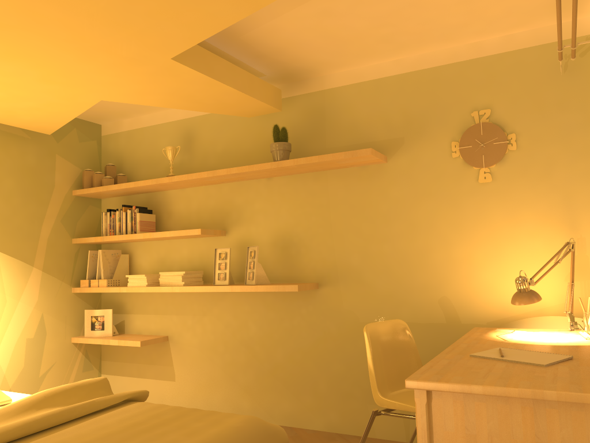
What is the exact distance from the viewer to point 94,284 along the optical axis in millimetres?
4089

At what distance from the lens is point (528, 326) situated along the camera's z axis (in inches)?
112

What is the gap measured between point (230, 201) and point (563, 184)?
2.22m

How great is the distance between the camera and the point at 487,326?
9.66 feet

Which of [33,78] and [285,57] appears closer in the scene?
[33,78]

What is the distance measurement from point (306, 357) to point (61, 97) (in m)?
2.28

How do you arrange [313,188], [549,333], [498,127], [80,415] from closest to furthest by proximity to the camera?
[80,415] → [549,333] → [498,127] → [313,188]

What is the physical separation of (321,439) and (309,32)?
2.46m

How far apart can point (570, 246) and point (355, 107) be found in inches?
61.0

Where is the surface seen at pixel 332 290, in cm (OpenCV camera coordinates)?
(25, 46, 341)

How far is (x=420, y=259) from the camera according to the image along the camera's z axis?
3147 millimetres

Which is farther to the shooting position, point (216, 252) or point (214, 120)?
point (214, 120)

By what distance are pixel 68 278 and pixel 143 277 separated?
0.77 m

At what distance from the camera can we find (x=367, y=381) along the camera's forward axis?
3.26 meters

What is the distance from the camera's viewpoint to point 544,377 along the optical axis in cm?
161

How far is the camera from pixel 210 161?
3.96m

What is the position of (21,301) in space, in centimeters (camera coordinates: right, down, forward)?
(-202, 59, 378)

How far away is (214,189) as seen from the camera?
392 centimetres

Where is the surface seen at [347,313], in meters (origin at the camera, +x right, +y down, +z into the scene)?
(0.35, 0.60, 3.35)

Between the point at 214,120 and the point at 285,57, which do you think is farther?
the point at 214,120

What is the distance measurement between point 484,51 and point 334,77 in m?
0.97

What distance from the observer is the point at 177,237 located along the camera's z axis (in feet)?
12.5

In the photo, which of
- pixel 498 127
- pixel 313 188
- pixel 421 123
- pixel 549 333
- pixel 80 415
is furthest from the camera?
pixel 313 188
